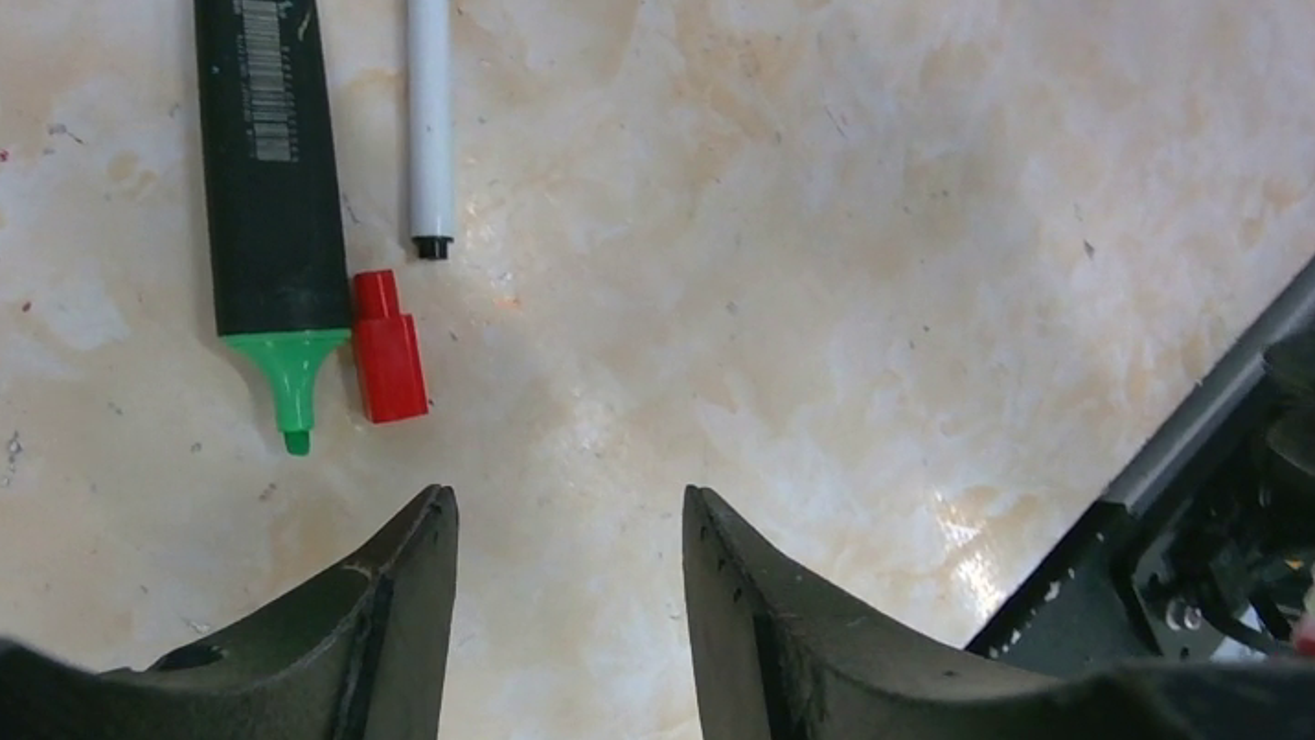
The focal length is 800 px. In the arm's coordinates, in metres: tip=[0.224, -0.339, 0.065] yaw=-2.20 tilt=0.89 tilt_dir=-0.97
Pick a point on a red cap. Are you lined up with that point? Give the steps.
Red cap: at (392, 381)
Going straight down, the gripper lands at: (487, 473)
Gap right in the image ≈ -0.026 m
Gap up in the image ≈ 0.023 m
Image right, in the arm's axes = (cos(yaw), sin(yaw)) = (cos(-2.20), sin(-2.20)) = (-0.589, -0.808)
Image up, in the arm's axes = (-sin(yaw), cos(yaw)) = (0.808, -0.589)
Move = gap right × image right + gap up × image up = -0.026 × (-0.589, -0.808) + 0.023 × (0.808, -0.589) = (0.034, 0.007) m
New position = tip + move = (0.224, -0.339) + (0.034, 0.007) = (0.258, -0.332) m
Length of the move = √(0.034² + 0.007²) = 0.035 m
Lined up (within 0.02 m)? 0.035 ≥ 0.02, so no
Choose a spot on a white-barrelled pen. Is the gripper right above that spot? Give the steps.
White-barrelled pen: at (429, 102)
Going straight down, the gripper lands at: (487, 473)
Gap right in the image ≈ -0.017 m
Gap up in the image ≈ 0.086 m
Image right, in the arm's axes = (cos(yaw), sin(yaw)) = (cos(-2.20), sin(-2.20)) = (-0.589, -0.808)
Image up, in the arm's axes = (-sin(yaw), cos(yaw)) = (0.808, -0.589)
Move = gap right × image right + gap up × image up = -0.017 × (-0.589, -0.808) + 0.086 × (0.808, -0.589) = (0.080, -0.037) m
New position = tip + move = (0.224, -0.339) + (0.080, -0.037) = (0.304, -0.376) m
Length of the move = √(0.080² + (-0.037)²) = 0.088 m
Lined up (within 0.02 m)? 0.088 ≥ 0.02, so no
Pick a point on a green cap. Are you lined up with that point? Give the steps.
Green cap: at (289, 354)
Going straight down, the gripper lands at: (487, 473)
Gap right in the image ≈ -0.048 m
Gap up in the image ≈ 0.029 m
Image right, in the arm's axes = (cos(yaw), sin(yaw)) = (cos(-2.20), sin(-2.20)) = (-0.589, -0.808)
Image up, in the arm's axes = (-sin(yaw), cos(yaw)) = (0.808, -0.589)
Move = gap right × image right + gap up × image up = -0.048 × (-0.589, -0.808) + 0.029 × (0.808, -0.589) = (0.052, 0.022) m
New position = tip + move = (0.224, -0.339) + (0.052, 0.022) = (0.276, -0.317) m
Length of the move = √(0.052² + 0.022²) = 0.056 m
Lined up (within 0.02 m)? 0.056 ≥ 0.02, so no
